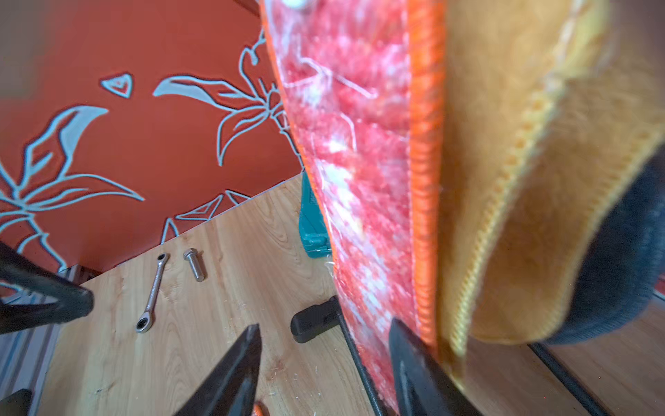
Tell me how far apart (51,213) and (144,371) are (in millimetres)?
327

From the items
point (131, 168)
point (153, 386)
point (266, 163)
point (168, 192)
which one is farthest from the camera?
point (266, 163)

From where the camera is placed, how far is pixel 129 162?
1.420ft

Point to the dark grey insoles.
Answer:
[619, 269]

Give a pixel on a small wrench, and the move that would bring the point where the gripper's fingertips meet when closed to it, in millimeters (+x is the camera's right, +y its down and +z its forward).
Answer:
(153,295), offset (-288, 94, 292)

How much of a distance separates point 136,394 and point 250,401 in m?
0.34

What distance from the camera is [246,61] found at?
448 millimetres

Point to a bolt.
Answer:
[194, 264]

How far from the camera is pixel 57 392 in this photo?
0.31 meters

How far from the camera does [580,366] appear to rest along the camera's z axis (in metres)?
0.25

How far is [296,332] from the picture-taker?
11.69 inches

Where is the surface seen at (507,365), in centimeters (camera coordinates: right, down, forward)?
(20.3, 17.0, 26.0)

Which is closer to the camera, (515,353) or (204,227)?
(515,353)

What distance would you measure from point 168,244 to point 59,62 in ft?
1.00

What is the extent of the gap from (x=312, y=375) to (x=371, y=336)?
0.595 feet

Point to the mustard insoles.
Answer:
(504, 181)

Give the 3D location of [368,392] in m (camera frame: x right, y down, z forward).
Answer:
(0.046, 0.190, 0.250)

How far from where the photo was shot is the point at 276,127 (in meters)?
0.55

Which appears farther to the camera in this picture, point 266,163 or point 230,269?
point 266,163

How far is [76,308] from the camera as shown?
0.484ft

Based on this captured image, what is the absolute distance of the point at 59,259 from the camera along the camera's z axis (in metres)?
0.45
